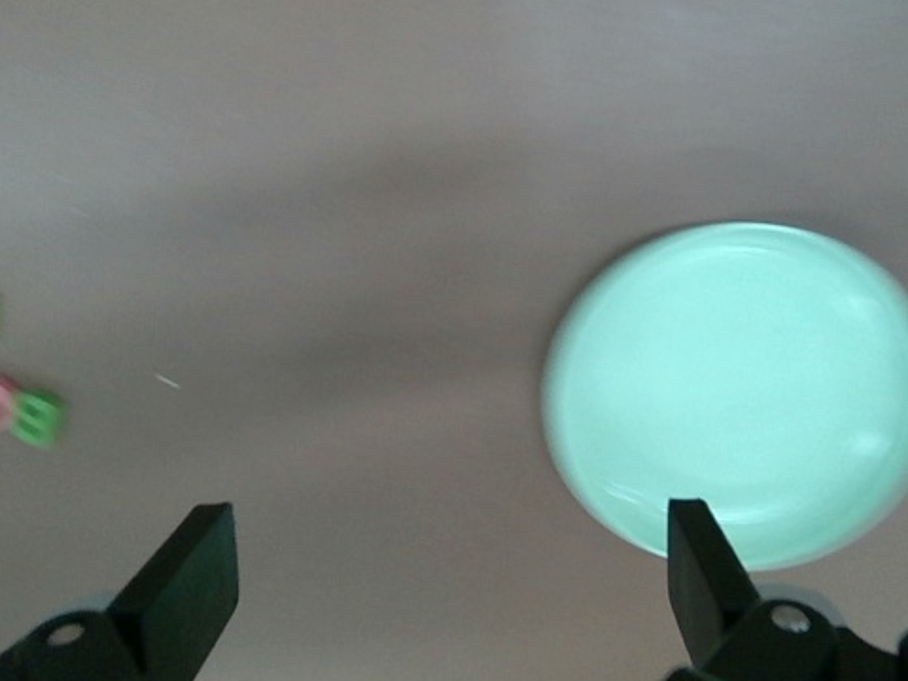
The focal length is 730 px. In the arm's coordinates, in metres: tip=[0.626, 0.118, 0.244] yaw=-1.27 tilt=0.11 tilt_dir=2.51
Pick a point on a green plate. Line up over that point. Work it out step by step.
Green plate: at (742, 366)
Where the gripper would land: (516, 273)
Error right in the image ≈ 0.125 m
Error up in the image ≈ -0.052 m
Image right, in the arm's axes = (cos(yaw), sin(yaw)) = (cos(-1.27), sin(-1.27)) = (0.296, -0.955)
Image up, in the arm's axes = (-sin(yaw), cos(yaw)) = (0.955, 0.296)
Move = error right · image right + error up · image up = 0.125 · (0.296, -0.955) + (-0.052) · (0.955, 0.296) = (-0.013, -0.135) m
Target = tip + move = (0.626, 0.118) + (-0.013, -0.135) = (0.613, -0.017) m
Length of the move = √((-0.013)² + (-0.135)²) = 0.136 m
Already lined up (within 0.02 m)? 0.136 ≥ 0.02, so no
